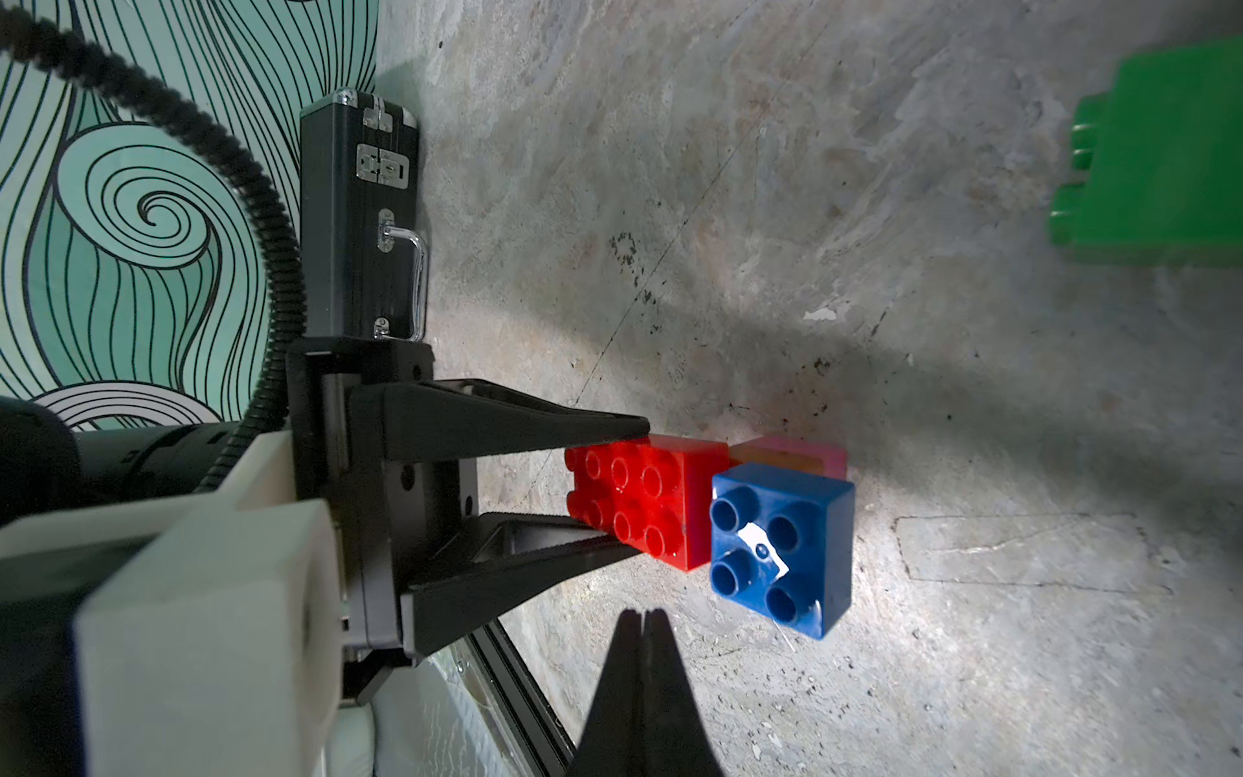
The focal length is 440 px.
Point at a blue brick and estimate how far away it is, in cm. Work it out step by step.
Position in the image: (783, 513)
Endpoints: (712, 547), (851, 553)
Size in pixels = √((851 - 712)² + (553 - 547)²) = 139 px
Physical size ≈ 3.3 cm
Depth = focal length × physical size / size in pixels = 440 × 3.3 / 139 = 10.4 cm
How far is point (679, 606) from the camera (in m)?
0.207
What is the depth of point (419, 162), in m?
0.414
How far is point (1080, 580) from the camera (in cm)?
11.3
